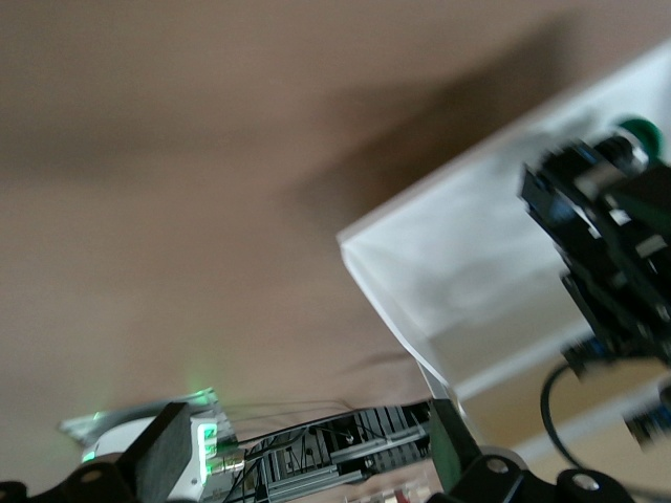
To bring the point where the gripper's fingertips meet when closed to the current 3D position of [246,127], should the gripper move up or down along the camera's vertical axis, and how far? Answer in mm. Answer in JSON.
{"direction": "up", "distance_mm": 154}

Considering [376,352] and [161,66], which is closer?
[161,66]

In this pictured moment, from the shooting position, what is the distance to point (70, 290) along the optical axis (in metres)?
0.356

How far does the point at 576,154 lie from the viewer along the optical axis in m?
0.240

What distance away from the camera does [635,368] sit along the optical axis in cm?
33.7

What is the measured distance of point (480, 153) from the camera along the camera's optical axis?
0.261 m

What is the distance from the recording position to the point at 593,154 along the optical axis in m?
0.236

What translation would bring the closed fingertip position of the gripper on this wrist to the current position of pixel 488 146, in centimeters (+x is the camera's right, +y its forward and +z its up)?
(10.6, 9.6, 13.3)

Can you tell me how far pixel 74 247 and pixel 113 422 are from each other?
34.8cm

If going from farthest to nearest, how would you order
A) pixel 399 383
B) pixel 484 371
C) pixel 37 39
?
1. pixel 399 383
2. pixel 484 371
3. pixel 37 39

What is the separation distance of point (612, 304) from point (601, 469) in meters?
0.180

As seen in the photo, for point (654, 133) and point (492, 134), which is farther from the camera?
point (492, 134)

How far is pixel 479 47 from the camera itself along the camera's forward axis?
28.9 cm

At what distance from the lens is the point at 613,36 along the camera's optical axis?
0.311m

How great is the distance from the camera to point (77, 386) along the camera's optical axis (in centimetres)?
46.7

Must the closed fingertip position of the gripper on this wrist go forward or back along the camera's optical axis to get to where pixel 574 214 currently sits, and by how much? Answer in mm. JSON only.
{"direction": "forward", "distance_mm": 90}

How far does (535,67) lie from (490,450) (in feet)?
0.998

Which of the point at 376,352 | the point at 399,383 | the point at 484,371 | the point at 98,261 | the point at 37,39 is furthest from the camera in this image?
the point at 399,383

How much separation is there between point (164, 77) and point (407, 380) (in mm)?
635

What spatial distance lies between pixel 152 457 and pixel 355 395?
636 mm

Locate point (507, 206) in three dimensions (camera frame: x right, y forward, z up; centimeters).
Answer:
(13.1, 31.4, 3.8)

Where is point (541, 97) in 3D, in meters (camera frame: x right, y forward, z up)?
(0.170, 0.338, 0.133)

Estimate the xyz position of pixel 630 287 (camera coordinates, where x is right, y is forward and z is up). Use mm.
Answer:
(167, 231, -18)

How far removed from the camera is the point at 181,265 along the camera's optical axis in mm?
370

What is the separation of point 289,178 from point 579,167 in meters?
0.204

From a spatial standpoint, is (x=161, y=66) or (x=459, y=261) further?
(x=459, y=261)

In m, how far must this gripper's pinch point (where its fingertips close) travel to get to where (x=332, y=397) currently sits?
0.566
